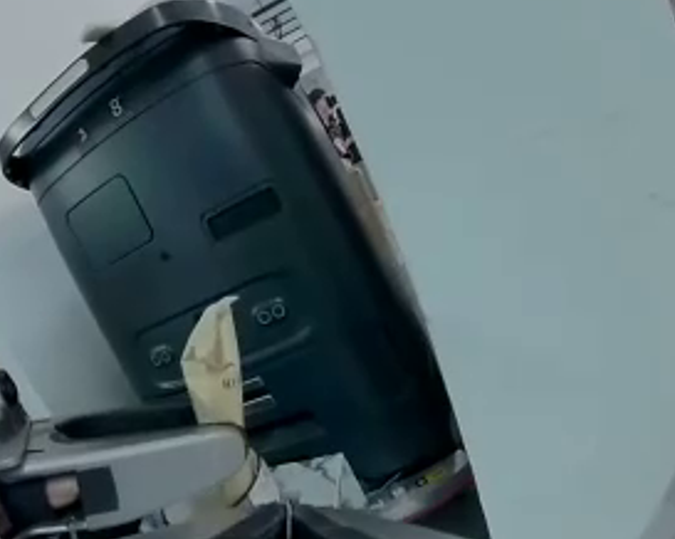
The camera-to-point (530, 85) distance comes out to 0.182 m.
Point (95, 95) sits 0.483 m from the camera.
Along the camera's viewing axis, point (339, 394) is 0.615 m out.
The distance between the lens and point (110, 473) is 0.122 m.
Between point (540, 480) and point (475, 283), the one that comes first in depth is point (475, 283).
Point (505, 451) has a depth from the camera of 0.248 m.
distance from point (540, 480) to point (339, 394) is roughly 0.399 m
